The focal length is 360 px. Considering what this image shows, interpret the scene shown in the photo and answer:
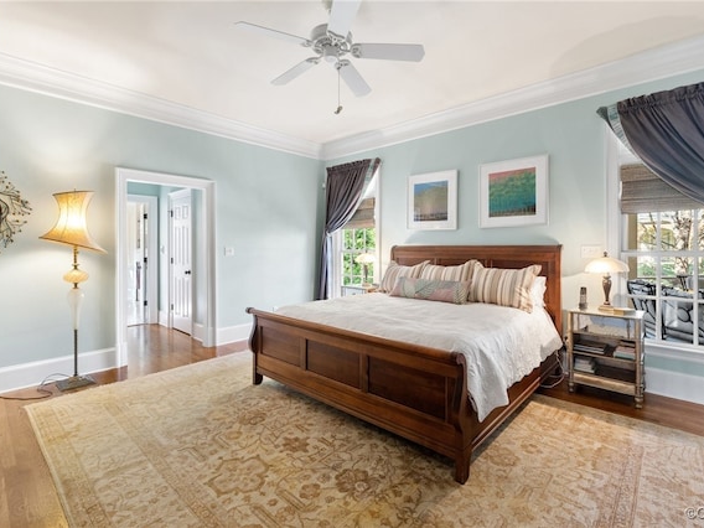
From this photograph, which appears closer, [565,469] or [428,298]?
[565,469]

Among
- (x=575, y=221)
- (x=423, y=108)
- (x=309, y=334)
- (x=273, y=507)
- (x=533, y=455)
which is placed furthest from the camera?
(x=423, y=108)

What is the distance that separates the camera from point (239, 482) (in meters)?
1.99

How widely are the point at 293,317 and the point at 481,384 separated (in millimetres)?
1589

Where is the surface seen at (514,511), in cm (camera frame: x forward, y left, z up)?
(171, -79, -120)

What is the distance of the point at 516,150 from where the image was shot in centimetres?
386

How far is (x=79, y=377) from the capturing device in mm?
3565

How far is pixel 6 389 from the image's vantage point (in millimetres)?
3376

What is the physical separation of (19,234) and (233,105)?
8.05ft

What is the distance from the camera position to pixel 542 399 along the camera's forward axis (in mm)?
3011

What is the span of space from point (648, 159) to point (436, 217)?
85.0 inches

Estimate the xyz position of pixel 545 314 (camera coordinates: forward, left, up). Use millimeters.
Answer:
(3371, -1864, -480)

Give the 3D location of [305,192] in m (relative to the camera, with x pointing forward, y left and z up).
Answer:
(5.78, 0.73, 1.14)

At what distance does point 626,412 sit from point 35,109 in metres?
5.77

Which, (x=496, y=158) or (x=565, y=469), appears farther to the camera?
(x=496, y=158)

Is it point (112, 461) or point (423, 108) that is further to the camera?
point (423, 108)

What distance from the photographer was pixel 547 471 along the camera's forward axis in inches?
79.1

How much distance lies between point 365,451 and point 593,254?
279cm

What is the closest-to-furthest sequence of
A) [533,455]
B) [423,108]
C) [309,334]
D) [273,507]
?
1. [273,507]
2. [533,455]
3. [309,334]
4. [423,108]

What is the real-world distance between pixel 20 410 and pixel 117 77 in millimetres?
3069

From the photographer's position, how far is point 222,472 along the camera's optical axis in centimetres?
207

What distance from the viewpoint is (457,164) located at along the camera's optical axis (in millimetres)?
4334

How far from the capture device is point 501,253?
3.87 metres
